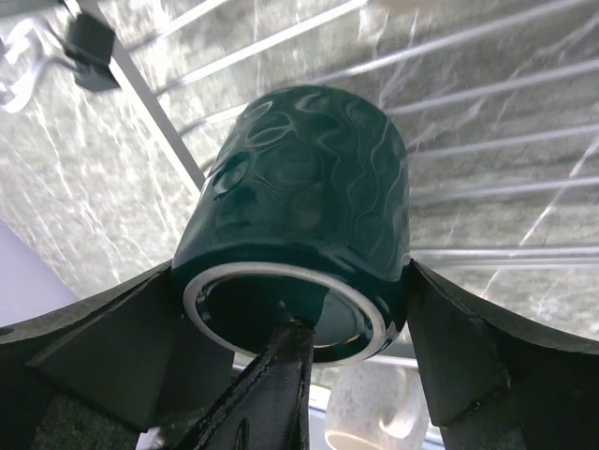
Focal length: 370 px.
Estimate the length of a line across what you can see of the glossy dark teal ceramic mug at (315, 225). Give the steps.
Actual size ≈ 7.7 cm
Edges: (190, 220), (408, 229)
Size in pixels = √((408 - 190)² + (229 - 220)²) = 218 px
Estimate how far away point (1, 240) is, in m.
0.554
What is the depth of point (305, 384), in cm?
12.0
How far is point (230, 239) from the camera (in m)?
0.108
